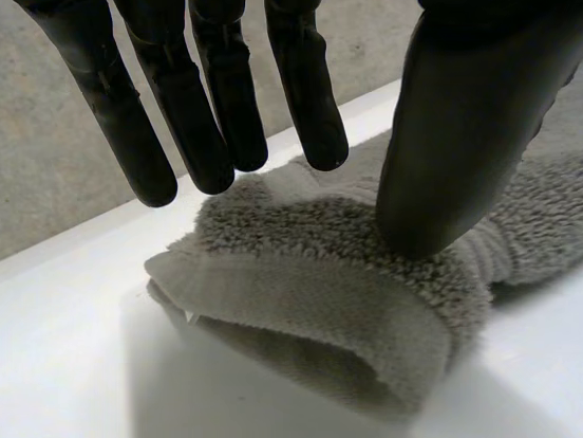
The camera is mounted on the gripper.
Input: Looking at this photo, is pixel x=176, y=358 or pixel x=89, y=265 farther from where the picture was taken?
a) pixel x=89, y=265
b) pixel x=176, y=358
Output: a
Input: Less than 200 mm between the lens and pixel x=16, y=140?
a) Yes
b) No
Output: b
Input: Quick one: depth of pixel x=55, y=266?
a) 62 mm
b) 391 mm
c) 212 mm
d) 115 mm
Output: b
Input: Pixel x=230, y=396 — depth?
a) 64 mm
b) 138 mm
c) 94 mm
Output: b
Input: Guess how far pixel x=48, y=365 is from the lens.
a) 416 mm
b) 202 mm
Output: b
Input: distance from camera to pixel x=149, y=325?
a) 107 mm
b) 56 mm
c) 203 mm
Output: c
